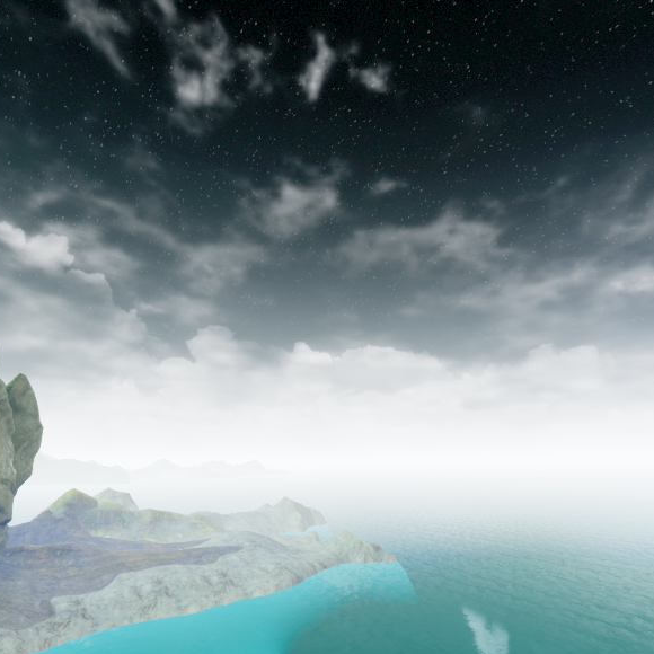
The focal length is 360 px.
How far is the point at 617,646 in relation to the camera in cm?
4876

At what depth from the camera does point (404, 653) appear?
45174mm

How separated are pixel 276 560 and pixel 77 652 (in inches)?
955

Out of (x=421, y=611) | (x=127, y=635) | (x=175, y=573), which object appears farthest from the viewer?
(x=421, y=611)

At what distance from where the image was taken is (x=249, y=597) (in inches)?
1649

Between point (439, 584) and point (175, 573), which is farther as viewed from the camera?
point (439, 584)

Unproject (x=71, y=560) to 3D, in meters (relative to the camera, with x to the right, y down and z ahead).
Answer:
(-32.14, 29.64, 44.89)

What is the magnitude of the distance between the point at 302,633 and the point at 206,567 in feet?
46.0

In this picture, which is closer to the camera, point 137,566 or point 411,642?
point 137,566

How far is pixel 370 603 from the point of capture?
52057 millimetres

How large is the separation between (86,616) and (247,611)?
15.9 meters

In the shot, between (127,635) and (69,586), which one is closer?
(127,635)

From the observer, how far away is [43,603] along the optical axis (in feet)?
113

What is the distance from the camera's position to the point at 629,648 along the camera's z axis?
48071mm

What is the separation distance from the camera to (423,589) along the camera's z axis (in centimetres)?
7412

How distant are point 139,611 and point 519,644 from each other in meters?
50.8

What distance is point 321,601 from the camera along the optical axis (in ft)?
157

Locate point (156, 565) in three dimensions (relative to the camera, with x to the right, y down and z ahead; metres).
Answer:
(-20.91, 29.40, 43.64)

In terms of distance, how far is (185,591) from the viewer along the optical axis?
132 feet

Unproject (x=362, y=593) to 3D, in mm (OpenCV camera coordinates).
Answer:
(5327, 39981, 52894)

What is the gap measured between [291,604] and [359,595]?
14.3 meters

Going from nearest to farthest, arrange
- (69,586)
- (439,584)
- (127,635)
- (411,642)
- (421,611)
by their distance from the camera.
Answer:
1. (127,635)
2. (69,586)
3. (411,642)
4. (421,611)
5. (439,584)

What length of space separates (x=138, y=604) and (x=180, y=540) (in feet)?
86.3
